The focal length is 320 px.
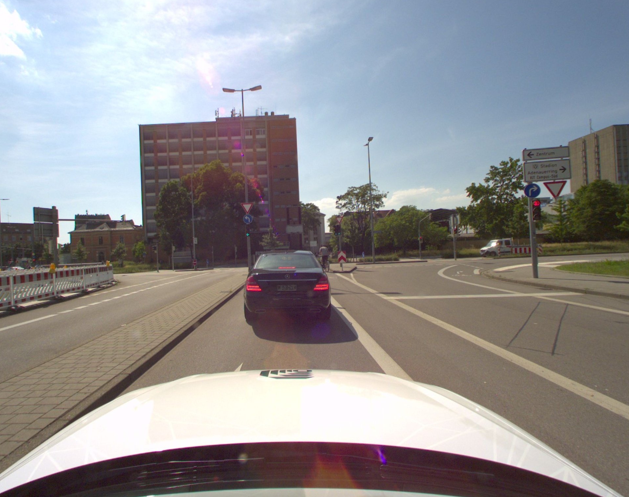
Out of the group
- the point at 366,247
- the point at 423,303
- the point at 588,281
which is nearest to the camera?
the point at 423,303

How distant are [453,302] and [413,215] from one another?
43457 millimetres

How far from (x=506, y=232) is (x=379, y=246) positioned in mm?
18871

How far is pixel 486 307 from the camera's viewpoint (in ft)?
27.4

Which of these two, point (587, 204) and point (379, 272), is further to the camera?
point (587, 204)

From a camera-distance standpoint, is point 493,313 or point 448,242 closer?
point 493,313

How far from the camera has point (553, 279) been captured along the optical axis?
43.3 ft

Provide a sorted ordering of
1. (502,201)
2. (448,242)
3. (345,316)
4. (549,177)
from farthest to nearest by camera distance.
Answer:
1. (448,242)
2. (502,201)
3. (549,177)
4. (345,316)

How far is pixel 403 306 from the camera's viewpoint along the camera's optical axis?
28.0 ft

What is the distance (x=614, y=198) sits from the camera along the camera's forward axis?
192 feet

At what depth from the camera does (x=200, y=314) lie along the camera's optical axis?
685cm

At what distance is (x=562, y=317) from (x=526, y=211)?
5343 cm

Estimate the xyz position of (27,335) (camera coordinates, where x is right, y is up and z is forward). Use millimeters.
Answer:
(-5741, -1715, 5782)

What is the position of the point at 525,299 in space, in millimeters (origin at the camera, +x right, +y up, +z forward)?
(5840, -1401, 9618)

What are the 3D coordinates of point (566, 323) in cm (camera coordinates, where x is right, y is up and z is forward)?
(480, -142, 672)

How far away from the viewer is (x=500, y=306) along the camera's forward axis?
8.56 metres

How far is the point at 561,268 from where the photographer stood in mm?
16177

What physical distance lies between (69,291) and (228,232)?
47.2 m

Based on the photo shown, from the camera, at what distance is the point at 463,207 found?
190 feet

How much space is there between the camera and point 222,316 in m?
7.12

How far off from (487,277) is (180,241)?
52715mm

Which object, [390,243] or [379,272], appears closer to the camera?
[379,272]

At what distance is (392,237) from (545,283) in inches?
1699
